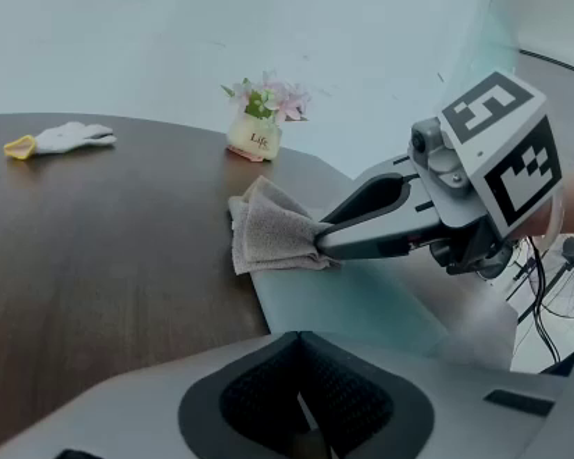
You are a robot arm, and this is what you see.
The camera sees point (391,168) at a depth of 177 mm.
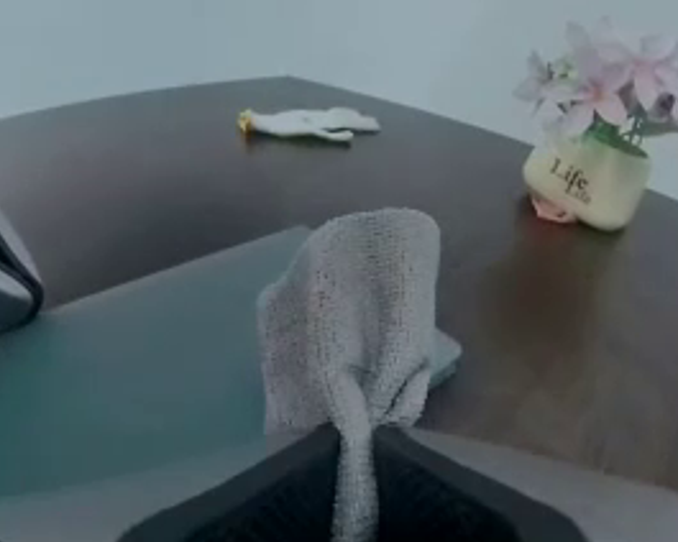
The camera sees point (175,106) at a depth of 659 mm.
